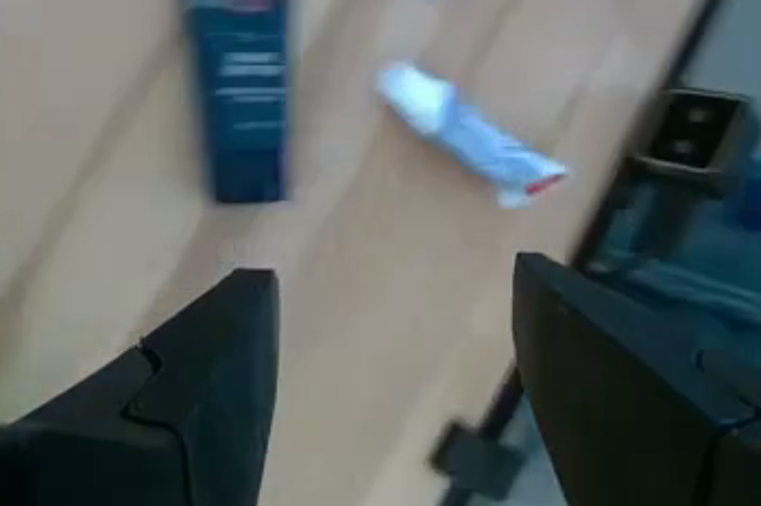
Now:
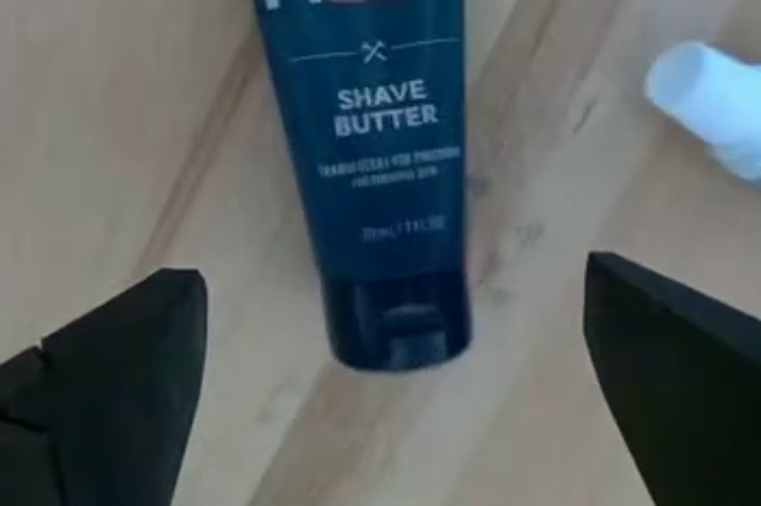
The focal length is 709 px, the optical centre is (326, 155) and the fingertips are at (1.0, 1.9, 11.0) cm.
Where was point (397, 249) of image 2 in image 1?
[253, 135]
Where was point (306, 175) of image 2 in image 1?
[207, 93]
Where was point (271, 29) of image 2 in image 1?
[197, 18]
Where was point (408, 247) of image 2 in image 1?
[258, 135]
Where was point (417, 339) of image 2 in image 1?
[259, 184]
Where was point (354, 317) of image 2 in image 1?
[226, 170]
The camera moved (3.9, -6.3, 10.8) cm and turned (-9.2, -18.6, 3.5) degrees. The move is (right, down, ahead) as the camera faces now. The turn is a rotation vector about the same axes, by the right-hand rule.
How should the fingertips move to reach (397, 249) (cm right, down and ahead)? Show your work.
Match in image 1: (253, 135)
Lens distortion: small
With the camera's turn undone = (253, 135) rotated by (9.2, 18.6, -3.5) degrees = (482, 14)
Disparity in y = 14 − 249 = -235 px
Pixels from centre = 14 − 155 = -141 px
Depth = (focal length × move down − pixels from centre × move ahead) ÷ disparity = (709 × (-6.3) − (-141) × 10.8) ÷ (-235) = (-4466.7 − (-1522.8)) ÷ (-235) = -2943.9 ÷ (-235) = 12.5 cm
Right of the camera = (x − centre x) × depth ÷ focal length = (397 − 326) × 12.5 ÷ 709 = 1.3 cm
Down from the camera = (y − centre y) × depth ÷ focal length = (249 − 155) × 12.5 ÷ 709 = 1.7 cm
From the fingertips = (right, down, depth) − fingertips = (1.3, 1.7, 12.5) − (1.0, 1.9, 11.0) = (0.3, -0.2, 1.5) cm
Is that point where the fingertips would close? no
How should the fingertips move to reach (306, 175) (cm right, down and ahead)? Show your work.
Match in image 1: (207, 93)
Lens distortion: small
With the camera's turn undone = (207, 93) rotated by (9.2, 18.6, -3.5) degrees = (432, -25)
Disparity in y = -25 − 175 = -200 px
Pixels from centre = -25 − 155 = -180 px
Depth = (focal length × move down − pixels from centre × move ahead) ÷ disparity = (709 × (-6.3) − (-180) × 10.8) ÷ (-200) = (-4466.7 − (-1944)) ÷ (-200) = -2522.7 ÷ (-200) = 12.6 cm
Right of the camera = (x − centre x) × depth ÷ focal length = (306 − 326) × 12.6 ÷ 709 = -0.4 cm
Down from the camera = (y − centre y) × depth ÷ focal length = (175 − 155) × 12.6 ÷ 709 = 0.4 cm
From the fingertips = (right, down, depth) − fingertips = (-0.4, 0.4, 12.6) − (1.0, 1.9, 11.0) = (-1.4, -1.5, 1.6) cm
Is that point where the fingertips would close? no
